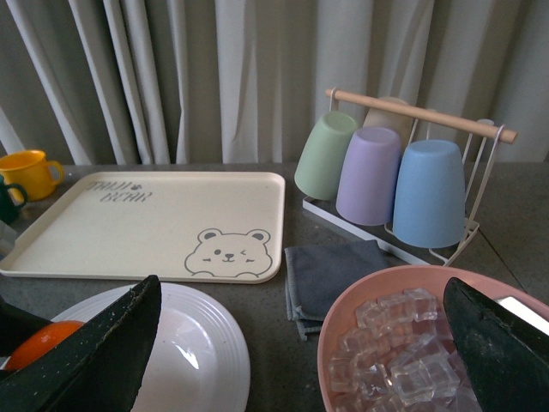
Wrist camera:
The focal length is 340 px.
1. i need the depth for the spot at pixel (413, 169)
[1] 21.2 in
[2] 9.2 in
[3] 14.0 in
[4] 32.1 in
3
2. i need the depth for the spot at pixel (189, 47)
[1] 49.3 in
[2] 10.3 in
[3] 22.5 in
3
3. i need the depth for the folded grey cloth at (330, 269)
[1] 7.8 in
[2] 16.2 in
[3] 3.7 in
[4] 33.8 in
2
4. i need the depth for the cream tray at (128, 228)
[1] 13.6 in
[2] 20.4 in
2
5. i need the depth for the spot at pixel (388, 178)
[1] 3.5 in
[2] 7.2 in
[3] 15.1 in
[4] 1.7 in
3
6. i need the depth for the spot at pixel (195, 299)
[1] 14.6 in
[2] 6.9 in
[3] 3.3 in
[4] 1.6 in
1
